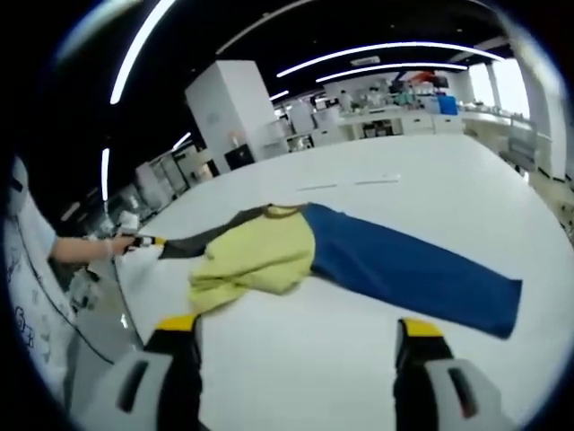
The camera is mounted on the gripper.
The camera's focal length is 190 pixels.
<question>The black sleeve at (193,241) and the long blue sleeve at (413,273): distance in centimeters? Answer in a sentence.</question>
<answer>The direct distance between the black sleeve at (193,241) and the long blue sleeve at (413,273) works out to 58.9 cm.</answer>
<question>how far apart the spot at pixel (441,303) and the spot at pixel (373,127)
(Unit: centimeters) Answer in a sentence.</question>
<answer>The direct distance between the spot at pixel (441,303) and the spot at pixel (373,127) works out to 488.9 cm.</answer>
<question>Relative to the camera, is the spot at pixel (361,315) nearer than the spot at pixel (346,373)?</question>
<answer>no</answer>
